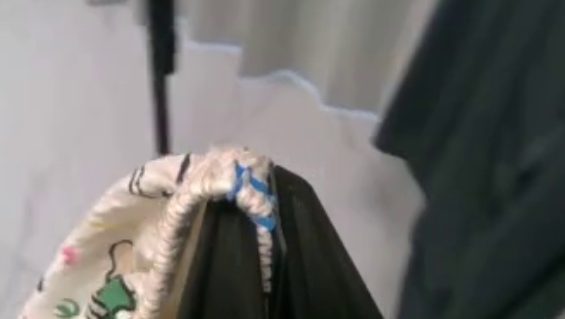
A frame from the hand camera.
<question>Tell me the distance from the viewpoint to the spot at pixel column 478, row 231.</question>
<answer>51.5 cm.</answer>
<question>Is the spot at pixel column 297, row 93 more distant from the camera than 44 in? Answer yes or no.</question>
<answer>Yes.</answer>
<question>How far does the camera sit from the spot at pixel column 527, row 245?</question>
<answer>42.1 cm.</answer>
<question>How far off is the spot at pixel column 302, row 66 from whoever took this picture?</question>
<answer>151.6 cm.</answer>
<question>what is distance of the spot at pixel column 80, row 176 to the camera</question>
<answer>123.8 cm.</answer>
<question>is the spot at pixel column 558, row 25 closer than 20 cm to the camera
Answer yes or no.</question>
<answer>No.</answer>
